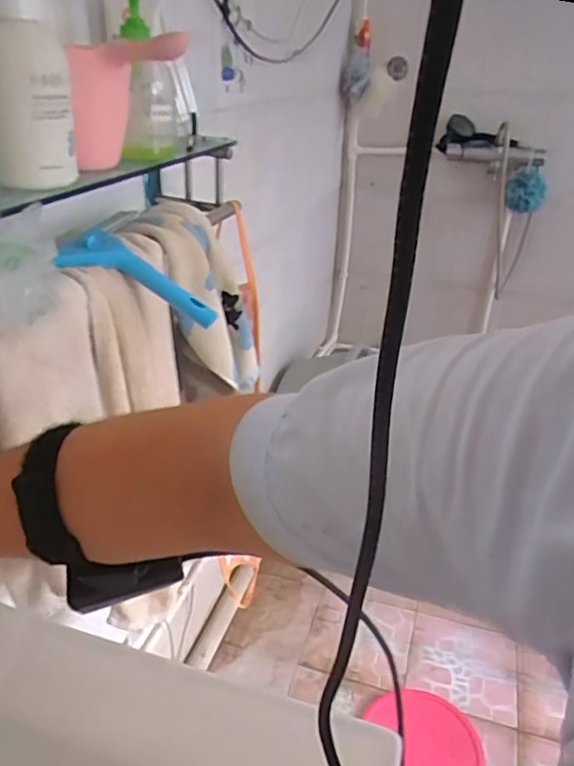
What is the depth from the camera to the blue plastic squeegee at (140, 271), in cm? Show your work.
Opposite edges: (58, 250), (218, 315)
Actual size across the line of sight ≈ 17.2 cm
Size in the image = √((218 - 58)² + (315 - 250)²) = 173 px
Focal length ≈ 600 px
Depth = focal length × actual size / size in the image = 600 × 17.2 / 173 = 59.7 cm
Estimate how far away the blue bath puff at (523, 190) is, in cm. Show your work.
Opposite edges: (527, 166), (527, 214)
Actual size across the line of sight ≈ 13.9 cm
Size in the image = 214 - 166 = 48 px
Depth = focal length × actual size / size in the image = 600 × 13.9 / 48 = 173.8 cm
